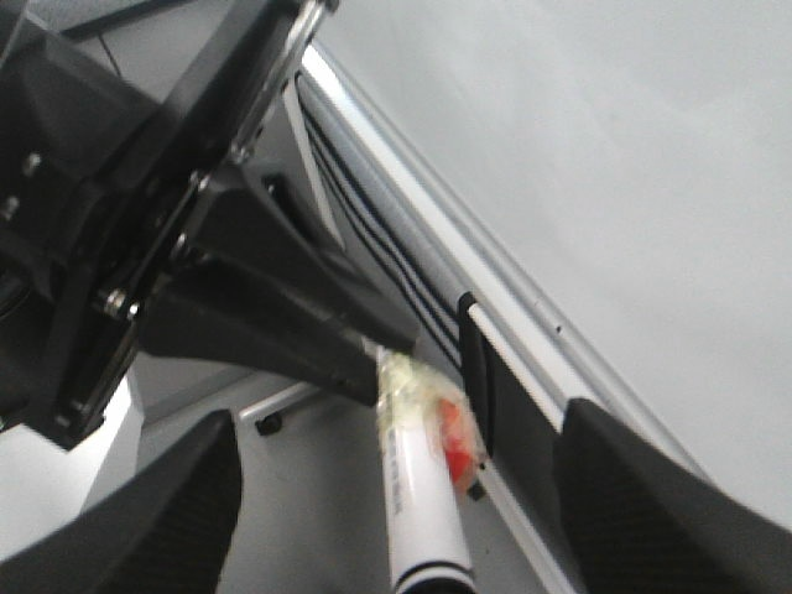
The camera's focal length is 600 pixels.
* **pre-approach gripper alignment for the marker:** 0.003 m right, then 0.007 m down
